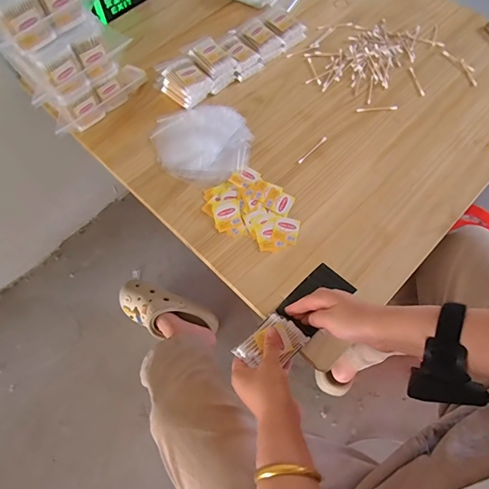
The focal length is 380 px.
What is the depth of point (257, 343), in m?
0.506
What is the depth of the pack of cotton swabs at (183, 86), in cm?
70.0
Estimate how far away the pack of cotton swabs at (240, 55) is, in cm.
74.0
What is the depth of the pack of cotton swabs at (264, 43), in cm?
75.2
